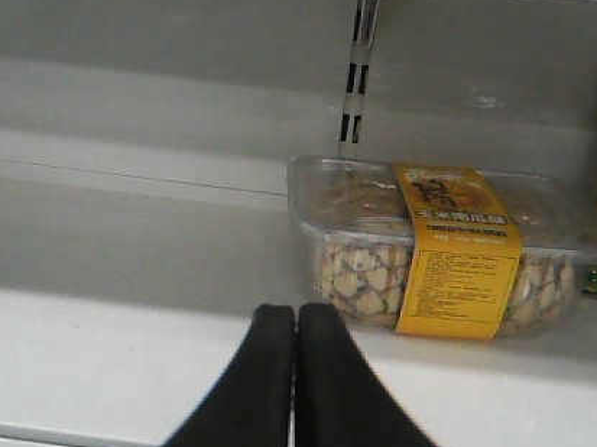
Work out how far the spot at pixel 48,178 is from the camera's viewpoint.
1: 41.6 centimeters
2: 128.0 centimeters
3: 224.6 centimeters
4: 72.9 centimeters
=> 4
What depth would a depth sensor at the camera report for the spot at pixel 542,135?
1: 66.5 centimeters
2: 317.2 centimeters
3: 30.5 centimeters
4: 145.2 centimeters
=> 1
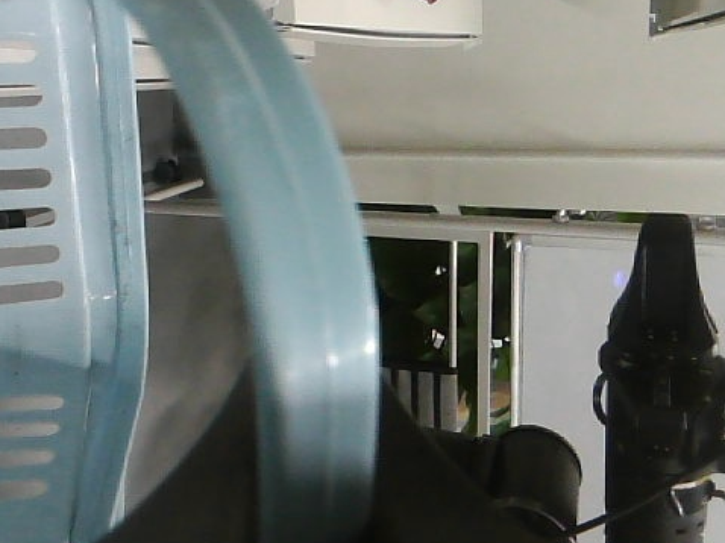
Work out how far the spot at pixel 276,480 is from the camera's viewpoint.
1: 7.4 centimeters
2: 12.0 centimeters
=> 1
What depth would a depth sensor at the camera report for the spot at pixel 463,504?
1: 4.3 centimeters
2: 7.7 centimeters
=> 2
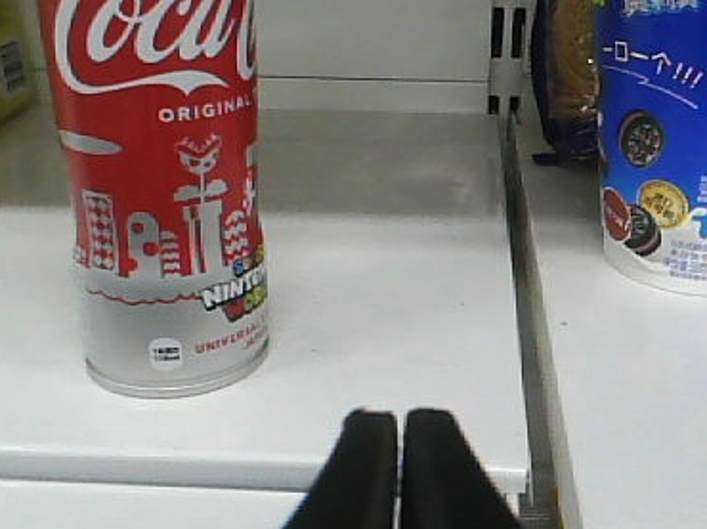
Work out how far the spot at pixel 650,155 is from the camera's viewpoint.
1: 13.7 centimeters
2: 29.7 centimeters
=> 2
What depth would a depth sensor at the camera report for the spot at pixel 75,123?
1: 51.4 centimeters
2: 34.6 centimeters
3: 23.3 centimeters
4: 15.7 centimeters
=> 3
